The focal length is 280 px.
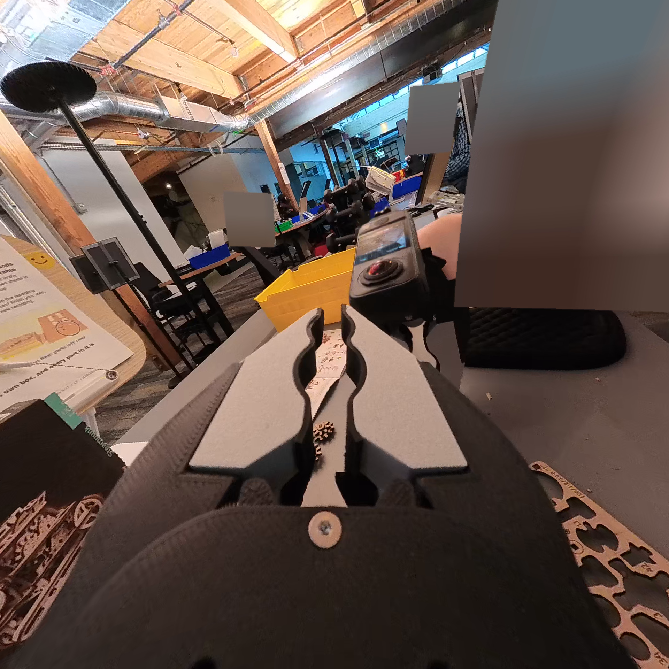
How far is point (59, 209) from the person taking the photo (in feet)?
7.520

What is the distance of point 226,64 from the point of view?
478.8cm

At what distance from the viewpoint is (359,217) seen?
115.4 centimetres

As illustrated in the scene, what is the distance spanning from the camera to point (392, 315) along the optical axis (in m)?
0.161

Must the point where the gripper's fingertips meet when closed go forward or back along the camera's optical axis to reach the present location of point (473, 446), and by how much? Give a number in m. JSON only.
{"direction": "back", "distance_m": 0.085}

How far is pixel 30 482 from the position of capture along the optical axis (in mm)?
228

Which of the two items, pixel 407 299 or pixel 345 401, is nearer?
pixel 407 299

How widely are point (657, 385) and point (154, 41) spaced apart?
568.7 cm

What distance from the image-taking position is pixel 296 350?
0.335 ft

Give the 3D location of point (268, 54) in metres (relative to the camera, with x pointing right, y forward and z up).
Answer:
(-1.163, 4.945, 4.933)

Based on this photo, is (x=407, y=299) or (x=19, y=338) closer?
(x=407, y=299)

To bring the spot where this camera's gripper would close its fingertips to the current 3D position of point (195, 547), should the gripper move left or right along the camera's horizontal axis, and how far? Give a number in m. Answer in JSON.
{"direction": "left", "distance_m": 0.023}

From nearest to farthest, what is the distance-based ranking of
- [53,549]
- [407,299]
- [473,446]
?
[473,446], [407,299], [53,549]

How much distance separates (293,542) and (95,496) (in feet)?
1.091

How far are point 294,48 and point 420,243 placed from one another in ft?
21.740

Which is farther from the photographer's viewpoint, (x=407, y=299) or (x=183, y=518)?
(x=407, y=299)

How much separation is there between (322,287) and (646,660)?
0.519 metres

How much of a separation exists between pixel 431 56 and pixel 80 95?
5918 millimetres

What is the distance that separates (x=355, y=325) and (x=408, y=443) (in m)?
0.057

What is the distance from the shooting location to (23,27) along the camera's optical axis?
187.7cm

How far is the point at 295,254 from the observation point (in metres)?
4.936

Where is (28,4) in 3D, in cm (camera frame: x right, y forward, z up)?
(-191.5, 175.4, 206.1)

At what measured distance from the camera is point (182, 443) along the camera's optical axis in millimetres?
70

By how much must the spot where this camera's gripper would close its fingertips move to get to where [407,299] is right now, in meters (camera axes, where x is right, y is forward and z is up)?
(0.041, 0.001, 0.005)

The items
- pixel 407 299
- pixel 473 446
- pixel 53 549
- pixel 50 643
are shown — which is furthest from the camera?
pixel 53 549

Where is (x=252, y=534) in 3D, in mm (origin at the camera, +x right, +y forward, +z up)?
(-14, 50, -35)

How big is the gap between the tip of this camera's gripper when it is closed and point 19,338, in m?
0.384
